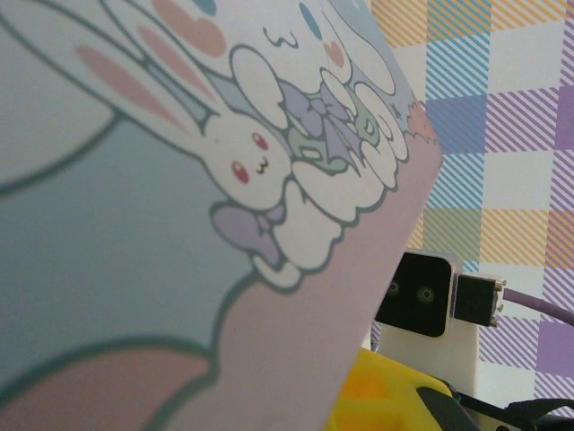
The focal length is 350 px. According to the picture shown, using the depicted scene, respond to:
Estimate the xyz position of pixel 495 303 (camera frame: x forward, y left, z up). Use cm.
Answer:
(17.3, -10.6, -4.3)

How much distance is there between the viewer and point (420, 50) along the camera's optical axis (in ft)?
1.84

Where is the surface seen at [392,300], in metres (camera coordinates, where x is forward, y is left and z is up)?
(0.190, -0.060, -0.045)

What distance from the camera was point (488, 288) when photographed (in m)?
0.17

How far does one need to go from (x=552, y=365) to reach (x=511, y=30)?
0.52 meters

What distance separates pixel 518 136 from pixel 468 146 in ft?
0.22

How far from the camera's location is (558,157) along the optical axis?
0.50 m

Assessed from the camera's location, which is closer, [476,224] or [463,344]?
[463,344]

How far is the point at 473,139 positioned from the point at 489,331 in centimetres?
31.9

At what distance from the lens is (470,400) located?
0.554 feet

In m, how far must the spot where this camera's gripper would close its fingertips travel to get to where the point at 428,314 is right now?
0.12

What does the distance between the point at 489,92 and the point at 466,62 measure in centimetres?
5.8

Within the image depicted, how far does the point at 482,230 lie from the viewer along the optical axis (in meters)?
0.56

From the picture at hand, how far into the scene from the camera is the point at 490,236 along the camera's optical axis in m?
0.56

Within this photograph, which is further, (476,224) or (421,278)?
(476,224)

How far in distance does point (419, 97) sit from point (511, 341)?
427 mm

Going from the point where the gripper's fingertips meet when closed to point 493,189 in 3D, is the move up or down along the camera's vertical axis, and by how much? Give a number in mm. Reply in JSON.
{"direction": "up", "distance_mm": 77}

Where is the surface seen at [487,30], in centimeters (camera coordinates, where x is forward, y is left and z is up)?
(51.7, -30.5, 27.5)

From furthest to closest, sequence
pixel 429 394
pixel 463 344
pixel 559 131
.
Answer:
pixel 559 131 → pixel 463 344 → pixel 429 394

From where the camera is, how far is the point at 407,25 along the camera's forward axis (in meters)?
0.56

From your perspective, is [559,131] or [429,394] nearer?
[429,394]

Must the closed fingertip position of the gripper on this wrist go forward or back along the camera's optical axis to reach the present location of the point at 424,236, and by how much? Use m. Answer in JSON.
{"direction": "forward", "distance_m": 0.513}

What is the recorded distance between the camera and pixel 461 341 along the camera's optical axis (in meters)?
0.17

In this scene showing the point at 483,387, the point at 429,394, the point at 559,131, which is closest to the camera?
the point at 429,394

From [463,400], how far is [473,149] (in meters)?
0.48

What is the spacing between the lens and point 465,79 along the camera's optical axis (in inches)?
21.23

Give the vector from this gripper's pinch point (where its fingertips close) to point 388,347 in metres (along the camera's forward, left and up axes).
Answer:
(0.103, -0.059, -0.038)
